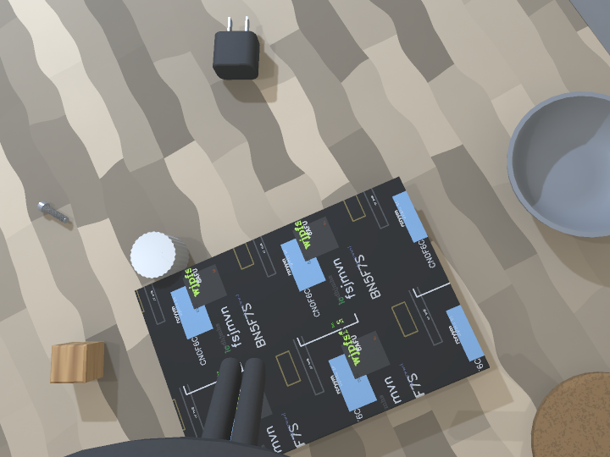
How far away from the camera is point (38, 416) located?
0.310 meters

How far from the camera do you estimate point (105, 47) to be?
13.65 inches

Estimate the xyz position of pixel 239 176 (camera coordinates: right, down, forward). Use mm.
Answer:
(-47, -37, 322)

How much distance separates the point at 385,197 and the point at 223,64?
145 millimetres

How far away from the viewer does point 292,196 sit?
316 millimetres

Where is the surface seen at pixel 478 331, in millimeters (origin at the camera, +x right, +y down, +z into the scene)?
(112, 67, 291)

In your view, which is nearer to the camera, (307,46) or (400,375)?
(400,375)

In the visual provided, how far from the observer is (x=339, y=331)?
28.0cm

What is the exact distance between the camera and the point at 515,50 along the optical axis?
1.037 ft

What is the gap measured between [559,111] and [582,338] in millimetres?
146

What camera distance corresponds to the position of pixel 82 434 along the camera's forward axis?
0.305 m

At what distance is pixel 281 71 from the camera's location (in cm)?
33.0

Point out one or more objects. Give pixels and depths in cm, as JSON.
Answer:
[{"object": "bolt", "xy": [52, 211], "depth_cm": 32.5}, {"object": "cap", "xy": [158, 256], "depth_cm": 29.2}, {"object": "charger", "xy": [236, 53], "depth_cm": 31.1}, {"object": "bowl", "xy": [564, 163], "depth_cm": 29.8}, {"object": "cube", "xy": [77, 362], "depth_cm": 28.8}, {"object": "coaster", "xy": [574, 418], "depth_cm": 27.5}]

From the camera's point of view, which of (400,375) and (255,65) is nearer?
(400,375)

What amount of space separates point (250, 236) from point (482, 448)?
202mm

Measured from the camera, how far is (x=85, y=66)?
346 mm

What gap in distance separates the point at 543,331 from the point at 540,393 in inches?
1.53
